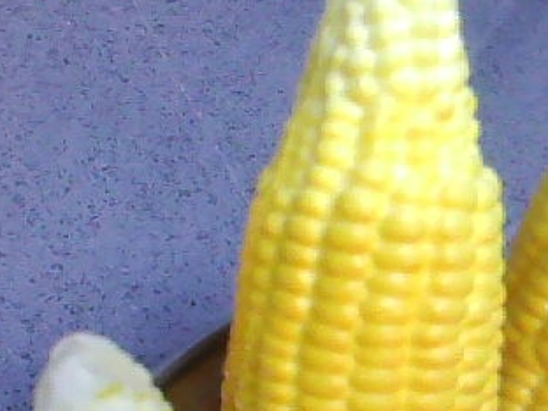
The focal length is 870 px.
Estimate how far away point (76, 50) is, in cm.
41.2
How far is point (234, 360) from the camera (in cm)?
14.9
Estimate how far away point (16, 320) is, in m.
0.323
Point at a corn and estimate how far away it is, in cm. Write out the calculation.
Position in the image: (362, 362)
Edges: (242, 250), (500, 280)
Size in pixels = √((500 - 242)² + (280 - 250)²) = 260 px
Actual size ≈ 4.0 cm
Depth = focal length · actual size / size in pixels = 870 · 4.0 / 260 = 13.4 cm
